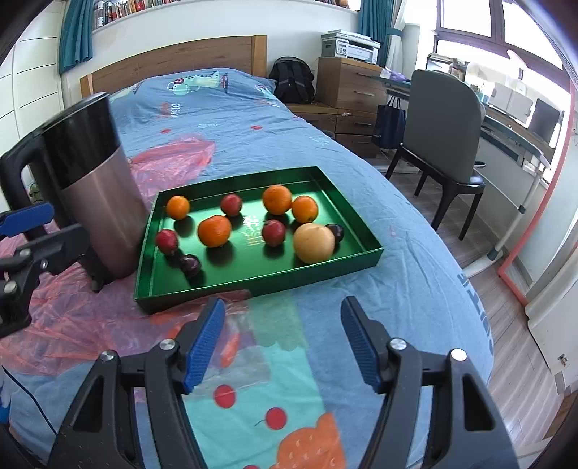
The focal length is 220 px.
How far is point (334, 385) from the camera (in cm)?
16.8
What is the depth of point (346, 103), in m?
1.386
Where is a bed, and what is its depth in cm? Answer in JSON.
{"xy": [415, 288], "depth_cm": 23.3}
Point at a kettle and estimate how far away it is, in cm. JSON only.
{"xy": [97, 194], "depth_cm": 18.0}
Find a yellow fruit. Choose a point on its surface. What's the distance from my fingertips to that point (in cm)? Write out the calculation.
Where the fingertips would meet: at (284, 303), depth ≈ 12.9 cm
Yellow fruit: at (313, 242), depth ≈ 25.6 cm
Ahead = object depth - fingertip depth = 25.6 - 12.9 = 12.7 cm
Right of the fingertips ≈ 3.4 cm
Down from the fingertips ≈ -3.6 cm
Distance = √(ahead² + right² + down²) = √(12.7² + 3.4² + (-3.6)²) = 13.6 cm
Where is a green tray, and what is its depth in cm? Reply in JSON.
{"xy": [201, 291], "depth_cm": 21.2}
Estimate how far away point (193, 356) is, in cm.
7.1
